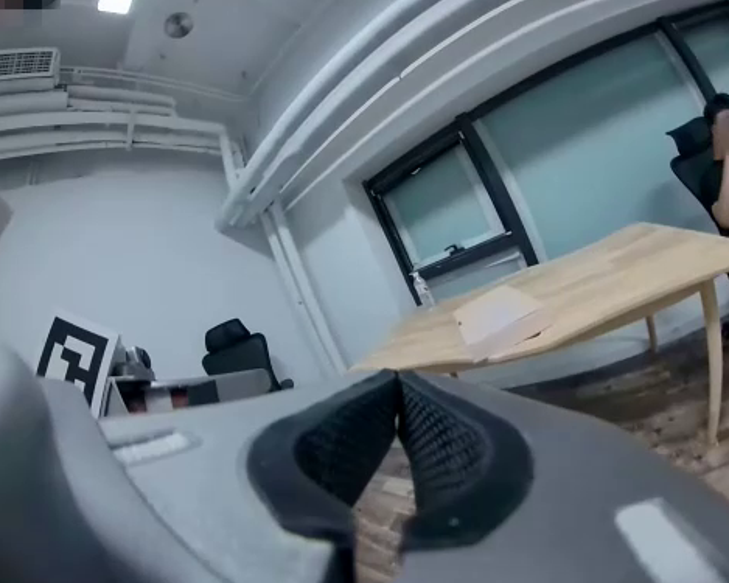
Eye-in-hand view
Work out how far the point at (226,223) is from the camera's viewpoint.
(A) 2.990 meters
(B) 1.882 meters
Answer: (B) 1.882 meters
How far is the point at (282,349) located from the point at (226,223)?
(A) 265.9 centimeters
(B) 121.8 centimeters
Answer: (B) 121.8 centimeters
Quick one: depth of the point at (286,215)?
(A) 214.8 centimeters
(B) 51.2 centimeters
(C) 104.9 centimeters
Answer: (A) 214.8 centimeters
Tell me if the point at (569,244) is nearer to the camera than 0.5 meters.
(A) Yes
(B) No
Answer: (B) No
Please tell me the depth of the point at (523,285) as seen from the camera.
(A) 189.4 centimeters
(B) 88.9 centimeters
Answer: (B) 88.9 centimeters
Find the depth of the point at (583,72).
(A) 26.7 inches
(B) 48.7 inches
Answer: (A) 26.7 inches
